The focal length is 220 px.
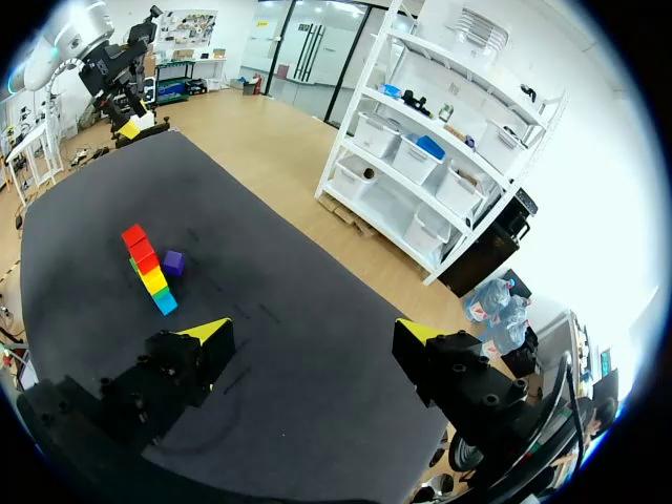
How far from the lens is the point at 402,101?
1106 millimetres

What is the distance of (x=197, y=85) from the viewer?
7.106ft

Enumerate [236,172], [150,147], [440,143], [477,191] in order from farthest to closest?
[236,172] > [440,143] > [477,191] > [150,147]

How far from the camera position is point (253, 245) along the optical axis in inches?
16.57

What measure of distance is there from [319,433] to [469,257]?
1.517 m

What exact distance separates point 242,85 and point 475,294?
4116 millimetres

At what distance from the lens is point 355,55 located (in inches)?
82.39

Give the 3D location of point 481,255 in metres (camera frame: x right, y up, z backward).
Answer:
(1.109, -0.077, -1.256)

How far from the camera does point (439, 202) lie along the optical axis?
120.5cm

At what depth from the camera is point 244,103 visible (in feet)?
8.658

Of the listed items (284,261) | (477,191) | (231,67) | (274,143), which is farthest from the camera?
(231,67)

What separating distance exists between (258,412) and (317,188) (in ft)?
5.313

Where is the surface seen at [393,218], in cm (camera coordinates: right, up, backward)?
(53.8, 19.4, -161.4)

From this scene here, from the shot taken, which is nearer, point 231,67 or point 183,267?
point 183,267

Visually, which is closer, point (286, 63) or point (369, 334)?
point (369, 334)

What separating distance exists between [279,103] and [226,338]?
380.6 cm

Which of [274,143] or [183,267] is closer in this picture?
[183,267]

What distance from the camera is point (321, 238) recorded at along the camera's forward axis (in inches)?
58.29

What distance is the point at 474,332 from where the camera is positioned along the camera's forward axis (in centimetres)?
131.3

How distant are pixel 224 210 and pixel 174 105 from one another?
3111 mm

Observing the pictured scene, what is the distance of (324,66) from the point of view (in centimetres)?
240.0

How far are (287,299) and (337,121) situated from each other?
3.159 meters

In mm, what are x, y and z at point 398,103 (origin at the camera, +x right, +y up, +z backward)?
(452, 834, -1063)
